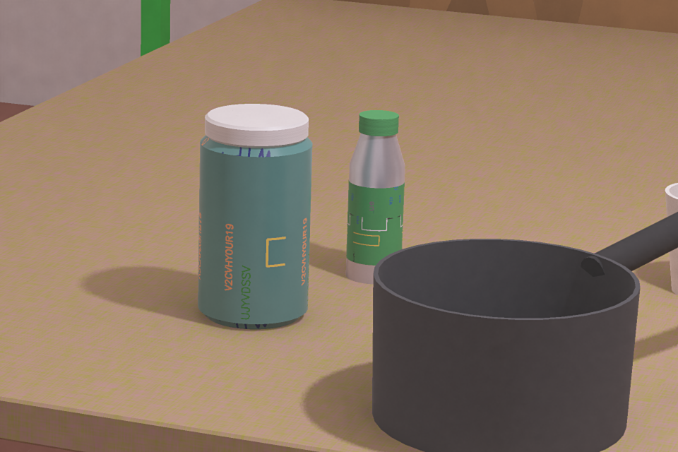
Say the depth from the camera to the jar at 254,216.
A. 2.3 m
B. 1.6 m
B.
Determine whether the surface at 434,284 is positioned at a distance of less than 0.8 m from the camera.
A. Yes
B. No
B.
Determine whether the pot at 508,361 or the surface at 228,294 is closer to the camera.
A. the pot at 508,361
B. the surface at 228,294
A.
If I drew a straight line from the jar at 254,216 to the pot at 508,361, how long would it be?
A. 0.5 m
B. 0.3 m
B.
